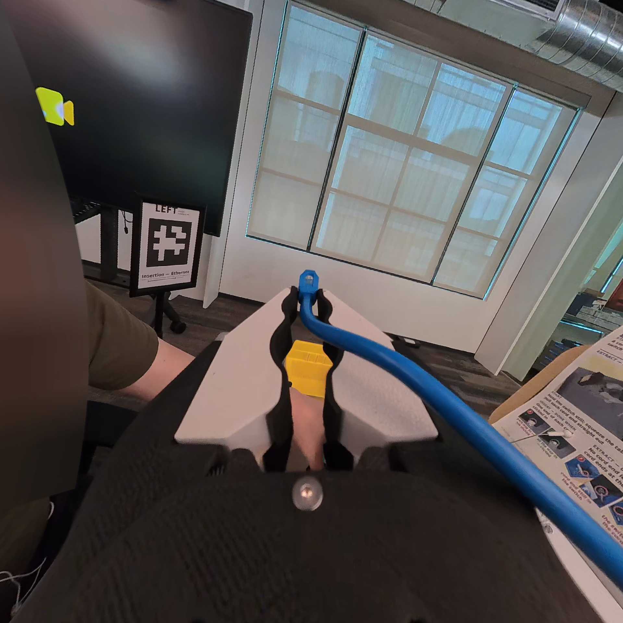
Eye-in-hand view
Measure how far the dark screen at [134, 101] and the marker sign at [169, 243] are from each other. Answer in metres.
They're about 0.92 metres apart.

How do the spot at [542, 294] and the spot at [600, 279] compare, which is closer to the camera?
It's the spot at [542, 294].

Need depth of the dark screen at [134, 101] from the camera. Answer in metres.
Looks like 1.22 metres.

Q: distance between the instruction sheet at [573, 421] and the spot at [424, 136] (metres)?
Around 3.09 metres.

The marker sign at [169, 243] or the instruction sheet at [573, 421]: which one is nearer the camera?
The instruction sheet.

